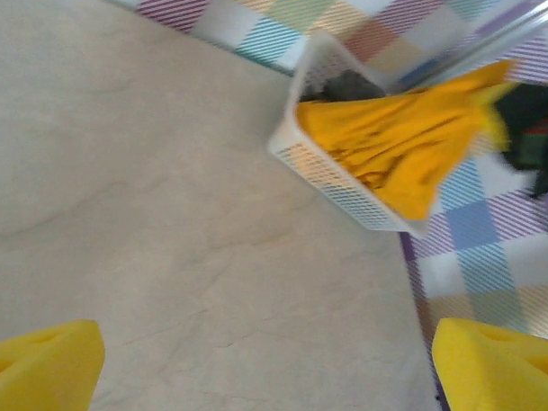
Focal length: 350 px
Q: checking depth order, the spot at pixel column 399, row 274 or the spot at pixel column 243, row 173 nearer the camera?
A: the spot at pixel column 243, row 173
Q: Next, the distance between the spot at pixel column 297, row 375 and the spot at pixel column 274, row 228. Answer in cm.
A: around 21 centimetres
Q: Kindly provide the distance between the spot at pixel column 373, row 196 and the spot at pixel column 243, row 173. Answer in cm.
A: around 21 centimetres
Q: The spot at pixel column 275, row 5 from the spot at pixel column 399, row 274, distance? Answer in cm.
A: around 55 centimetres
